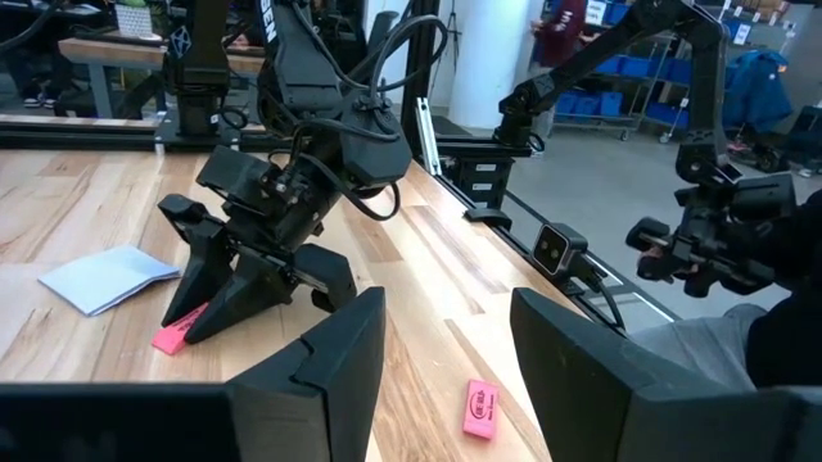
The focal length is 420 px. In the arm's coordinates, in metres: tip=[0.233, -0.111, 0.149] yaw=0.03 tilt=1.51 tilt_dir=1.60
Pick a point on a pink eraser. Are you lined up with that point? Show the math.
Pink eraser: pixel (483, 393)
Spot straight below the gripper: below the picture
Offset right in the picture ≈ 0.057 m
Offset up in the picture ≈ 0.123 m
Picture right, in the arm's axes = (cos(yaw), sin(yaw)) = (cos(0.03), sin(0.03)) = (1.000, 0.030)
Picture up, in the arm's axes = (-sin(yaw), cos(yaw)) = (-0.030, 1.000)
Move = offset right × picture right + offset up × picture up = 0.057 × (1.000, 0.030) + 0.123 × (-0.030, 1.000) = (0.053, 0.125) m
Target = tip + move = (0.233, -0.111) + (0.053, 0.125) = (0.286, 0.014) m
Length of the move = √(0.053² + 0.125²) = 0.136 m
Lined up (within 0.02 m)? 0.136 ≥ 0.02, so no
